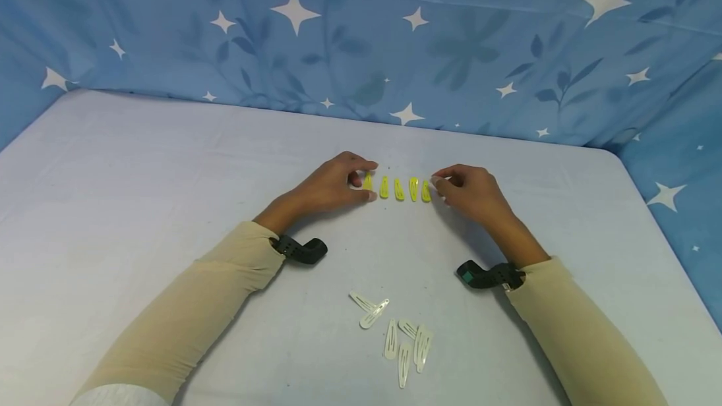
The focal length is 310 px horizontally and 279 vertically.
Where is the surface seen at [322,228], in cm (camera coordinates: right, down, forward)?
(-5.3, 3.9, 42.9)

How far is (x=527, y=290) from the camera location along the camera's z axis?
34.0 cm

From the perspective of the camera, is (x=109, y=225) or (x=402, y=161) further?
(x=402, y=161)

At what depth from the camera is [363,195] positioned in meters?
0.44

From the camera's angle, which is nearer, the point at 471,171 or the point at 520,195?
the point at 471,171

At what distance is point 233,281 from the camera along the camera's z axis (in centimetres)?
32.4

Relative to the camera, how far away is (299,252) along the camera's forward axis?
37.4 centimetres

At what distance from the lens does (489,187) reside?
405 millimetres

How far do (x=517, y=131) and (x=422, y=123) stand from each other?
0.568 feet

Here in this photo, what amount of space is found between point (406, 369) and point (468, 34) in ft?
1.52

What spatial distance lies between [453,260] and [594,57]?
1.233 ft

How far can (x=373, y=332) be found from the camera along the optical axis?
0.36 m

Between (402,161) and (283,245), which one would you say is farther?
(402,161)

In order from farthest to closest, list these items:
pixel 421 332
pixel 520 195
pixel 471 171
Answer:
pixel 520 195
pixel 471 171
pixel 421 332

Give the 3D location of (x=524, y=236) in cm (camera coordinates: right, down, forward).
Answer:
(18.9, 4.3, 36.5)

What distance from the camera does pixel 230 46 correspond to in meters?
0.46

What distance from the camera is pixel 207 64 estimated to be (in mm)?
481

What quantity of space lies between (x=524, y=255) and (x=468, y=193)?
10.3 centimetres

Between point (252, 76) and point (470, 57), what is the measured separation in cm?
34.2

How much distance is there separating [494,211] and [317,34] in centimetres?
35.5

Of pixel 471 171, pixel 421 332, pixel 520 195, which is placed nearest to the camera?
pixel 421 332

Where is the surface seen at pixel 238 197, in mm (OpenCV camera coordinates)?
(-176, -8, 441)

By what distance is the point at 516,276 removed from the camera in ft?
1.21
